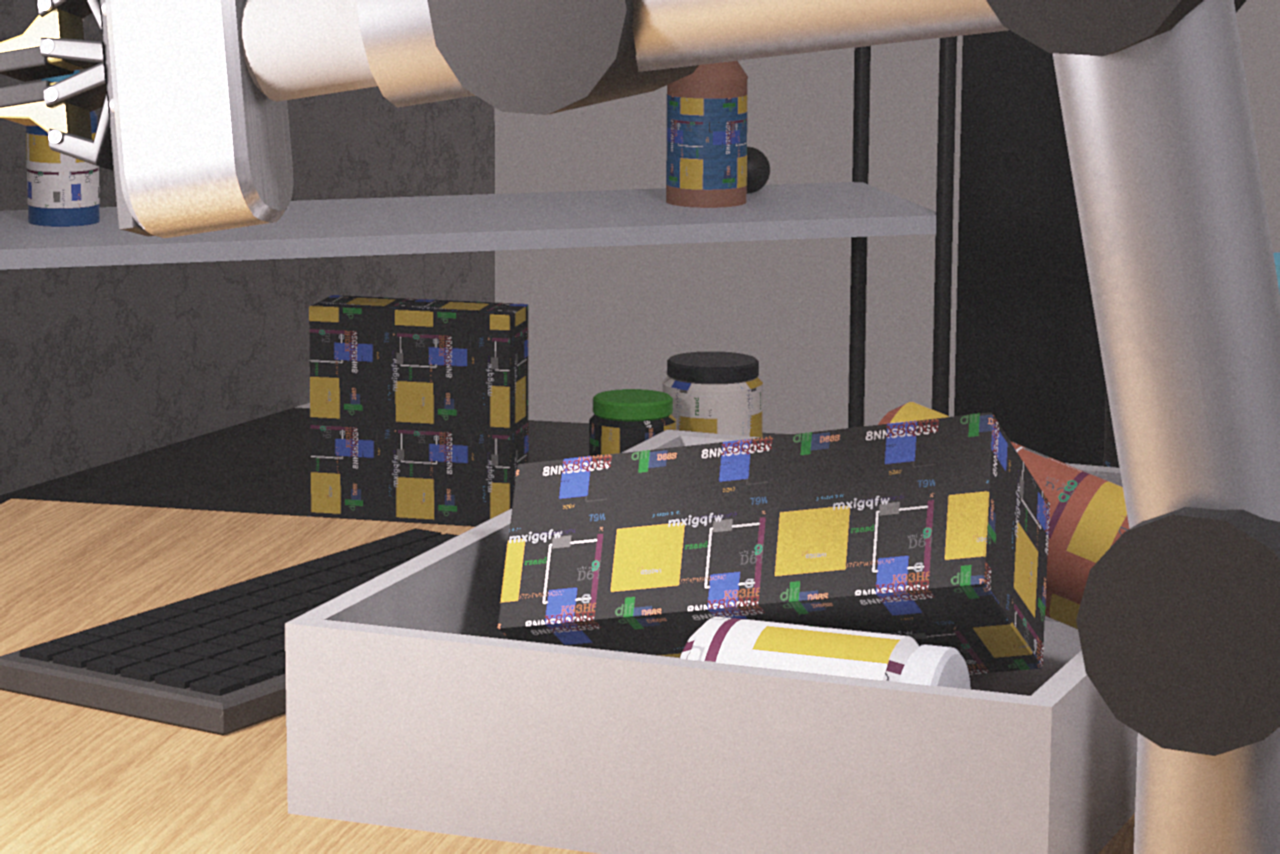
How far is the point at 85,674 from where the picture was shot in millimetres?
1593

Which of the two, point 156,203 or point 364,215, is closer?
point 156,203

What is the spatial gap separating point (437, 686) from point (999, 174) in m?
2.99

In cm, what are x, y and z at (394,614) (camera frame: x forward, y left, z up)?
(150.2, 9.7, -7.4)

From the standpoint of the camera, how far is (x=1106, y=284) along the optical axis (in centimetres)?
114.5

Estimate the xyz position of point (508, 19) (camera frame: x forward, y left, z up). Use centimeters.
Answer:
(124.7, 4.3, 13.4)

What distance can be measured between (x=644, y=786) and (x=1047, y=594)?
25.3cm

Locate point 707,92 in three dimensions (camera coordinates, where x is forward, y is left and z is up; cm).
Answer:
(309.0, -5.5, 27.3)

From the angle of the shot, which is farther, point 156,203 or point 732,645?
point 732,645

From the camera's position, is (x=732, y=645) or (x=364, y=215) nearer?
(x=732, y=645)

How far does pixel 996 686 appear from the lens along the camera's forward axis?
1.62 meters

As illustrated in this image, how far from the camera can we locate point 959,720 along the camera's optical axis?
134.1 cm

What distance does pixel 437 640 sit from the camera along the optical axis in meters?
1.41

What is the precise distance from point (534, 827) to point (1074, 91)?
40.8 centimetres

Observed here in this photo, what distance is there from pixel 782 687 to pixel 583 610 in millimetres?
168

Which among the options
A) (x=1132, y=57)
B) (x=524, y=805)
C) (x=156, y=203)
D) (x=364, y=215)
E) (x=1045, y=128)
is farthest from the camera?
(x=1045, y=128)

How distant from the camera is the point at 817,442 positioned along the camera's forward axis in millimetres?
1509

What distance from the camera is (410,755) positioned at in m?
1.43

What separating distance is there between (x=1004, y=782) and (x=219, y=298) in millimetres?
4998

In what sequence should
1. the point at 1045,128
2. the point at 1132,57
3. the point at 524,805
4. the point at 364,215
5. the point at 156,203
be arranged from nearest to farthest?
1. the point at 1132,57
2. the point at 156,203
3. the point at 524,805
4. the point at 364,215
5. the point at 1045,128

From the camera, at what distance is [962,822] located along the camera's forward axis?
134.8 centimetres

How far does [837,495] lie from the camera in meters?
1.49

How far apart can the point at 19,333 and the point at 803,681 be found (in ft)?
14.95
